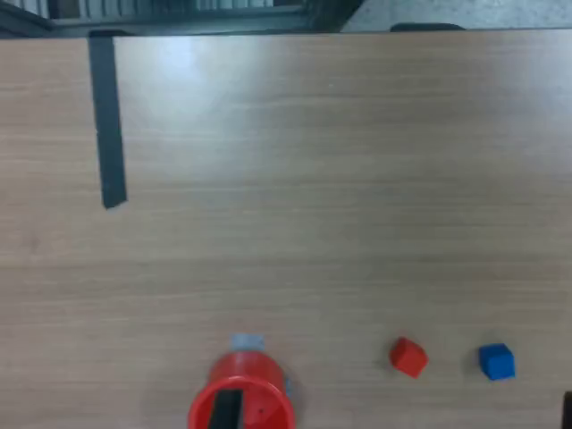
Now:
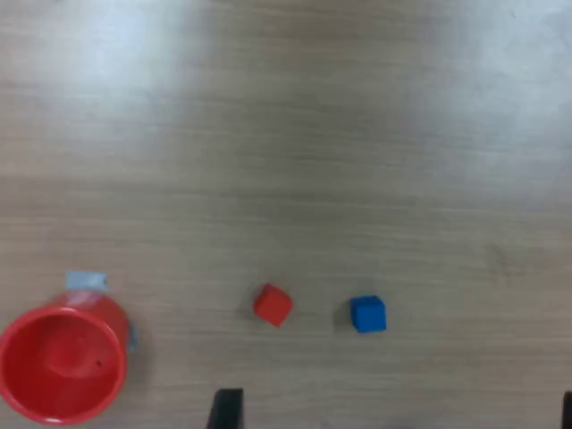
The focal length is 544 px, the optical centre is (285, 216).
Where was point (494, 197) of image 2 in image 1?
out of view
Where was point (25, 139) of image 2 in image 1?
[193, 229]
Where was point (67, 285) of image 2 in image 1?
[231, 346]
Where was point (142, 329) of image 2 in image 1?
[294, 380]
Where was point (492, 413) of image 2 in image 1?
out of view
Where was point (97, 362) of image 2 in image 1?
[260, 410]
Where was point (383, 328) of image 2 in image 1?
[513, 374]
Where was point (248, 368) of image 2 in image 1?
[387, 411]
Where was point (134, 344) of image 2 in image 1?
[288, 393]
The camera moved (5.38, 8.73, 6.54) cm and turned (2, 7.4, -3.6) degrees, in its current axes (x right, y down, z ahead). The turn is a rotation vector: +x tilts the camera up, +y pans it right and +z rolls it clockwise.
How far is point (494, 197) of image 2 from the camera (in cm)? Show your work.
Match in image 1: out of view, so can't triangulate
Depth by eye ~ 51.9 cm
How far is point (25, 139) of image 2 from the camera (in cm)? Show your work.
Match in image 1: (193, 229)
Lens distortion: small
Without the rotation = (193, 229) rotated by (-2, -7.4, 3.6) degrees = (117, 240)
Parallax in y = 240 - 139 = 101 px
Pixels from centre = 240 - 216 = 24 px
Depth = (focal length * move down - pixels from centre * move ahead) / parallax = (544 * 8.73 - 24 * 6.54) / 101 = (4749.12 - 156.96) / 101 = 4592.16 / 101 = 45.5 cm
